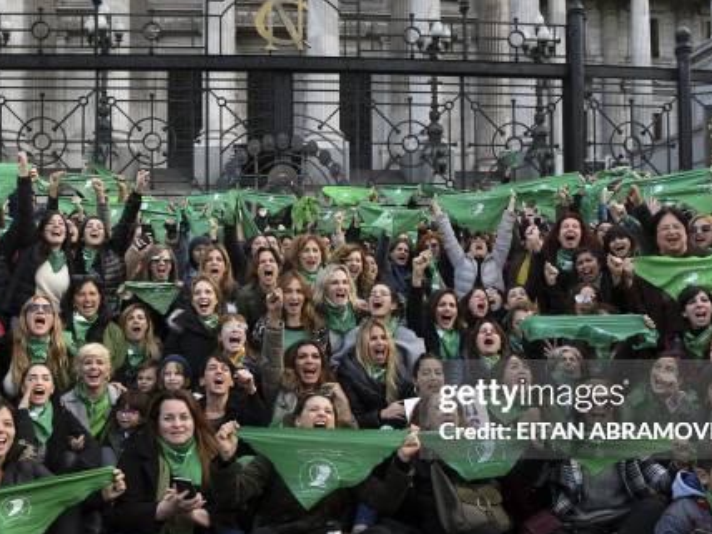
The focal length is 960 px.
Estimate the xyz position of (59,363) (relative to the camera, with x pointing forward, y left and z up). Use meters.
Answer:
(6.97, 2.19, -0.71)

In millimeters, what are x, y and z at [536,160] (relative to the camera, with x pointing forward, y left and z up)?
(14699, -2742, 1616)

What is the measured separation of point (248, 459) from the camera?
20.0 feet

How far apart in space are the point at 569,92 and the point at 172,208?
540cm

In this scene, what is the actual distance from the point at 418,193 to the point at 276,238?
3.24m

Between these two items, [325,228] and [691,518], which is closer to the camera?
[691,518]

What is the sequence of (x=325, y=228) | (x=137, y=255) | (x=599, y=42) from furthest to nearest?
(x=599, y=42)
(x=325, y=228)
(x=137, y=255)

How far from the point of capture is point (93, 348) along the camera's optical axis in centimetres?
661

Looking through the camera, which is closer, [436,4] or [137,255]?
[137,255]

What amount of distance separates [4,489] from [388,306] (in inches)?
130

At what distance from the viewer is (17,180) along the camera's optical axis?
921cm

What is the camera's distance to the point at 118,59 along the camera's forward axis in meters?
11.9

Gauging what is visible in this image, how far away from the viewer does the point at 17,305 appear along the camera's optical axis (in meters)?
8.19

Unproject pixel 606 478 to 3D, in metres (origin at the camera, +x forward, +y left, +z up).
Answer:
(6.48, -1.69, -1.43)

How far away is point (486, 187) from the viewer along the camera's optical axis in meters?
14.2

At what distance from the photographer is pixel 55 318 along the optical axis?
280 inches

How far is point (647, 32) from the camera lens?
48519mm

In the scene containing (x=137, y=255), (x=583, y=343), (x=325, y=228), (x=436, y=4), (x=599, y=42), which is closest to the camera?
(x=583, y=343)

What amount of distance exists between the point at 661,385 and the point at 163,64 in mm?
7825

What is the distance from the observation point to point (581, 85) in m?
12.4

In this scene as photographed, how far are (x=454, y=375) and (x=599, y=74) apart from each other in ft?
22.8

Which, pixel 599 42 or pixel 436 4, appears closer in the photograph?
pixel 436 4

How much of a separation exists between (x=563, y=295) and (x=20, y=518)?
17.0ft
